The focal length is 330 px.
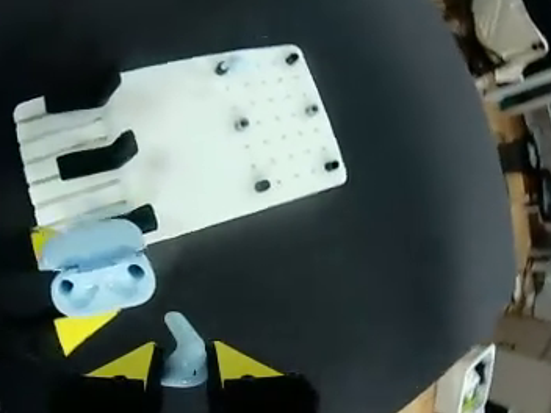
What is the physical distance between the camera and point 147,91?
0.879 feet

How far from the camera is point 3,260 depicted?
210mm

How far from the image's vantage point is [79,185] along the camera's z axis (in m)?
0.237

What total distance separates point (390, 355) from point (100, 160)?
0.382 meters

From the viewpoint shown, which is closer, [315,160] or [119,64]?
[119,64]

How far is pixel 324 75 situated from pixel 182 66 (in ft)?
0.517

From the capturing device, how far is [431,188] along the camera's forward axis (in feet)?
1.333

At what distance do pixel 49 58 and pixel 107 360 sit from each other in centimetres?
29.1

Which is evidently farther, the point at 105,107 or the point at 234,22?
the point at 234,22

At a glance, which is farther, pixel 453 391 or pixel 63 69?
pixel 453 391

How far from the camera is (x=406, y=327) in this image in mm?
376

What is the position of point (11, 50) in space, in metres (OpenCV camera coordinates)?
(-0.244, -0.164, 0.222)

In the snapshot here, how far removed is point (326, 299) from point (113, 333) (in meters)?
0.209

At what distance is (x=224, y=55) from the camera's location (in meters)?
0.301

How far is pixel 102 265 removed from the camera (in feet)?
0.415

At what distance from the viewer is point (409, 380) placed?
1.247 ft

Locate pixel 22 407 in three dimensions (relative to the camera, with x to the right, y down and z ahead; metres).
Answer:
(-0.224, 0.191, 0.198)
